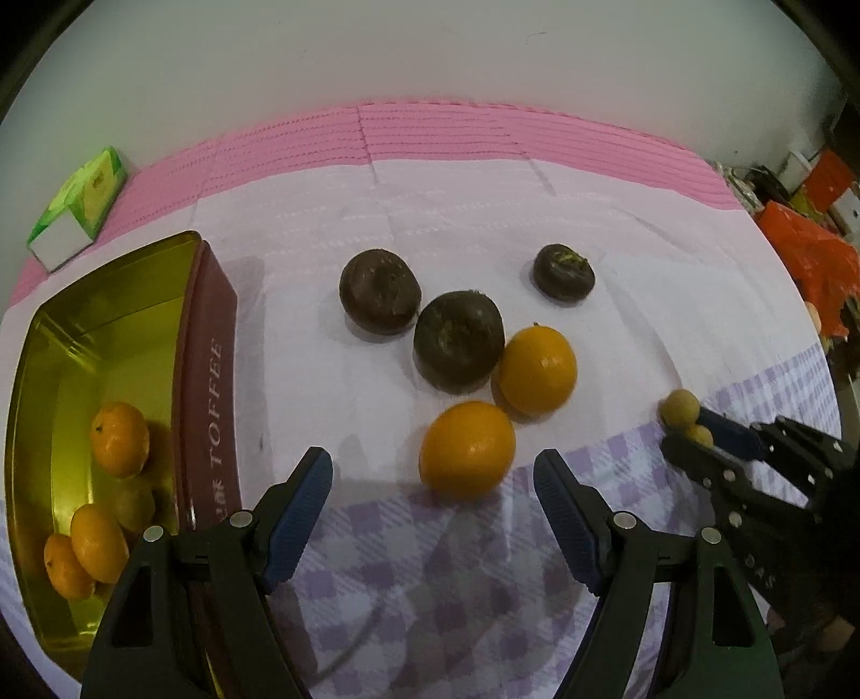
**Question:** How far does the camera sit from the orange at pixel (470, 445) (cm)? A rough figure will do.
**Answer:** 11 cm

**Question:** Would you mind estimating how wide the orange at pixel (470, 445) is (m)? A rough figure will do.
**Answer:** 0.03 m

